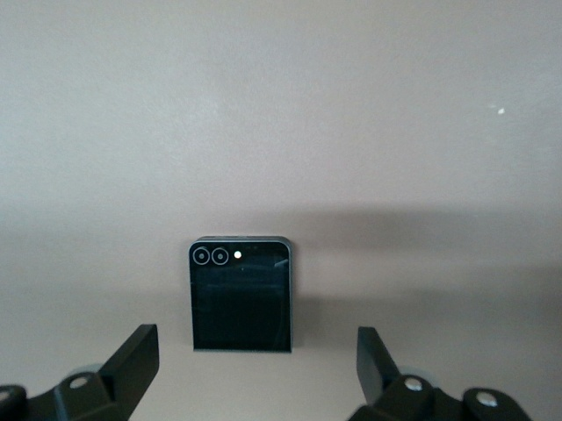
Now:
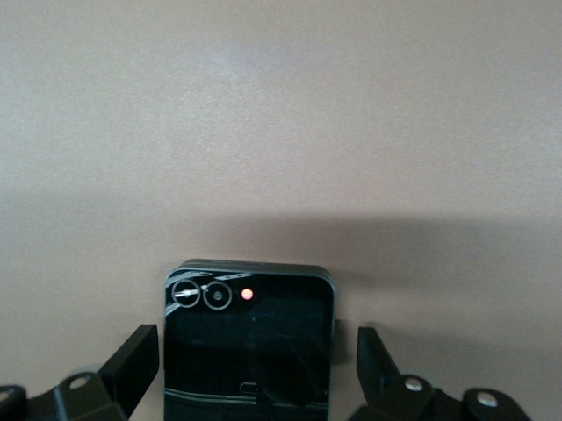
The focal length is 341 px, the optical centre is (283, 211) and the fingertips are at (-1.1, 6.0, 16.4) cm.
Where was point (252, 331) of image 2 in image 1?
[242, 277]
